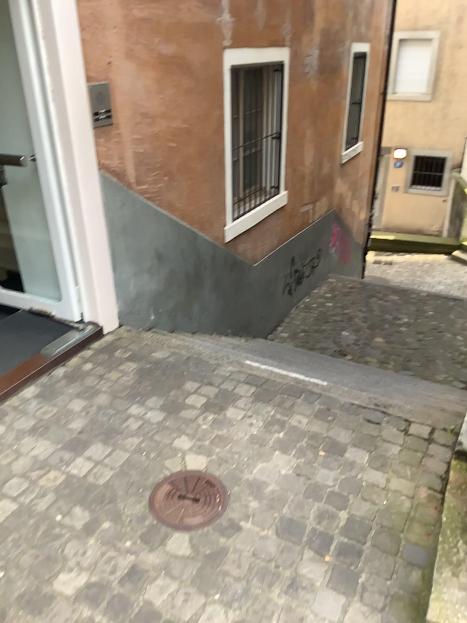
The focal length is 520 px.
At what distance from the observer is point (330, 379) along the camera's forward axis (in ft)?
11.7

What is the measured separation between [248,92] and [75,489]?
13.1 feet

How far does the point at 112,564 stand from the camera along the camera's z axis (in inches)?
68.1

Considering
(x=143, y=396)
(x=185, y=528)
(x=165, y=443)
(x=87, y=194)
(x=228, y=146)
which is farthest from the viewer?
(x=228, y=146)

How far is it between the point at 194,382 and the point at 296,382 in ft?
1.81

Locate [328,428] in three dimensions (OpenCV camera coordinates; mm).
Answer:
(450, 580, 2420)

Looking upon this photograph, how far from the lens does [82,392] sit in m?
2.67

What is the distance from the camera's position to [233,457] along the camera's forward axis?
7.29 ft

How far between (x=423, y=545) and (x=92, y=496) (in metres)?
1.23

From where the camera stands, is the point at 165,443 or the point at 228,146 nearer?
the point at 165,443

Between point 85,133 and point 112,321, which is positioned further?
point 112,321

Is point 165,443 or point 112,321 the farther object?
point 112,321

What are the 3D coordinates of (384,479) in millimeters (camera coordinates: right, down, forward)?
(622, 716, 2113)

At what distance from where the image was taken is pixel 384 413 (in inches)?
101

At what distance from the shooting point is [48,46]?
2.52m

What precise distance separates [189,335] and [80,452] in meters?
1.39

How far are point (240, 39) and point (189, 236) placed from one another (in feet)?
5.59

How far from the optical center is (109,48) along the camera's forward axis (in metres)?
2.83

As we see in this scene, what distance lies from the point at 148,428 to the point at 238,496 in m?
0.59

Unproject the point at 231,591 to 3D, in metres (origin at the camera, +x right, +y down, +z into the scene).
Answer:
(0.00, 0.91, 1.64)

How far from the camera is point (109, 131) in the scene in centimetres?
297

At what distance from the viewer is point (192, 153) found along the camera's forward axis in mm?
3834

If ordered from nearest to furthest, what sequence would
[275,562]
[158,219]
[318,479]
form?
[275,562] → [318,479] → [158,219]
